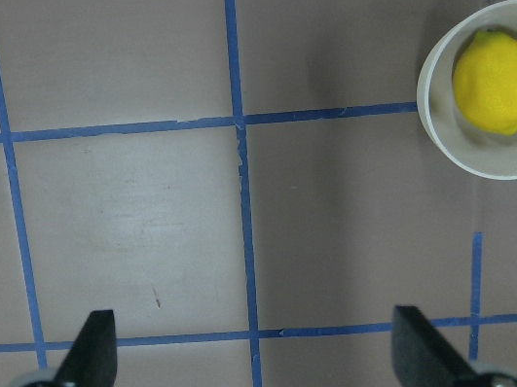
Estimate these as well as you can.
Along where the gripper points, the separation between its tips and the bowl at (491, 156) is 27 cm.
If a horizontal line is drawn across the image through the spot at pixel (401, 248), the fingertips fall below it.
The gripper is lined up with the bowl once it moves 25 cm right and 3 cm up.
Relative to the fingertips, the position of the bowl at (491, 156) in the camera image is higher.
